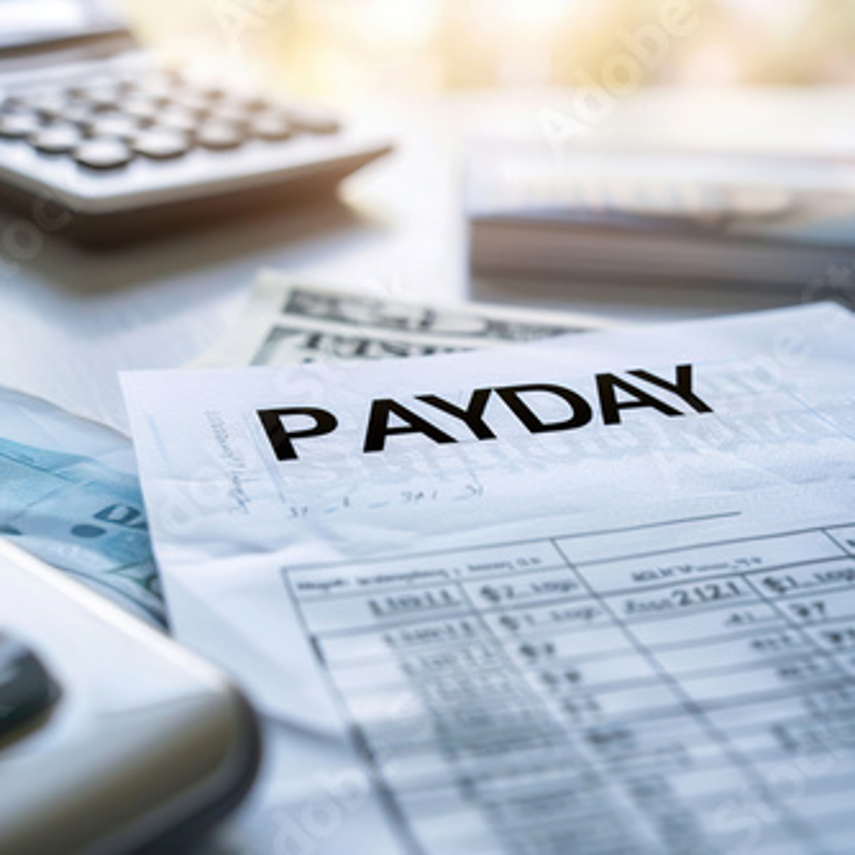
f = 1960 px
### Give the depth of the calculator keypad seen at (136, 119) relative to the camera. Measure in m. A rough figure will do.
About 0.42 metres

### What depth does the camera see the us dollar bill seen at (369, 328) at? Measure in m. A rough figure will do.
About 0.35 metres

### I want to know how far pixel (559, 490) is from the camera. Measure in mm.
About 286 millimetres

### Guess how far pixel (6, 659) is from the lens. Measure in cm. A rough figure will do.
About 23 centimetres

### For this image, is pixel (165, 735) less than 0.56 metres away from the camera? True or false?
True

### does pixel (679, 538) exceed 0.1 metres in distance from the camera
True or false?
True

